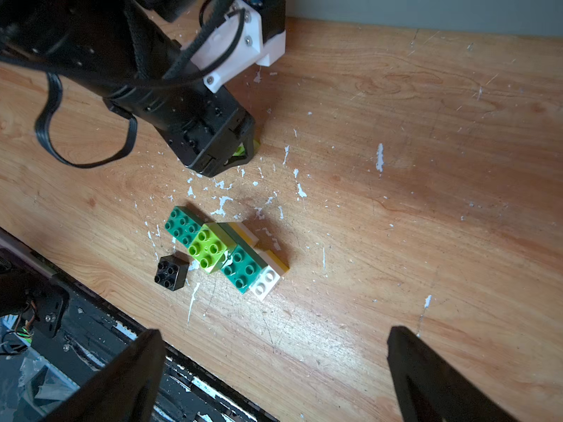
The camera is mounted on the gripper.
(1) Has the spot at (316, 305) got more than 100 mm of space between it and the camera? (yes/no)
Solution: Yes
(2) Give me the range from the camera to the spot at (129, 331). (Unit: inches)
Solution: 13.2 in
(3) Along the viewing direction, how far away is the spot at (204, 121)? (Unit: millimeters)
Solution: 196 mm
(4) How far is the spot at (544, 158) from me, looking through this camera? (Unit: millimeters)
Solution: 214 mm
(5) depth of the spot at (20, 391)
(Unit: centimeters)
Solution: 38.9 cm
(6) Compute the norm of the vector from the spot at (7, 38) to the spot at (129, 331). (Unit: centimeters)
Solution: 34.0 cm
